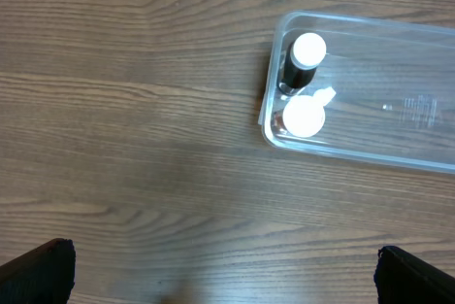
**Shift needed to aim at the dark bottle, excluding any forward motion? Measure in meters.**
right by 0.074 m and up by 0.022 m

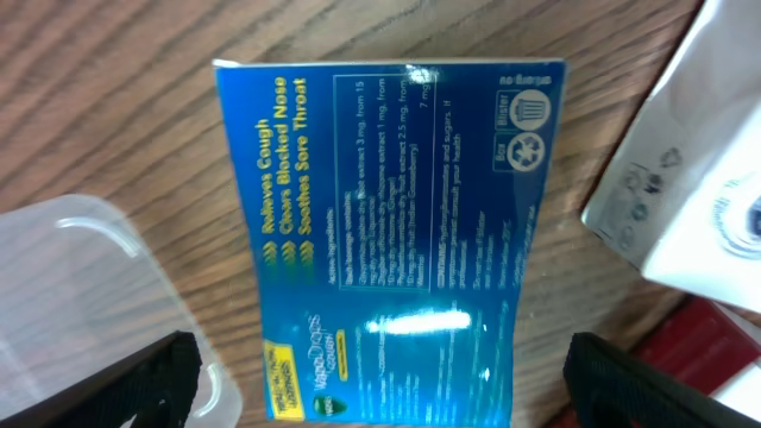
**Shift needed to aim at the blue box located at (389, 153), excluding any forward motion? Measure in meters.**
right by 0.003 m and up by 0.046 m

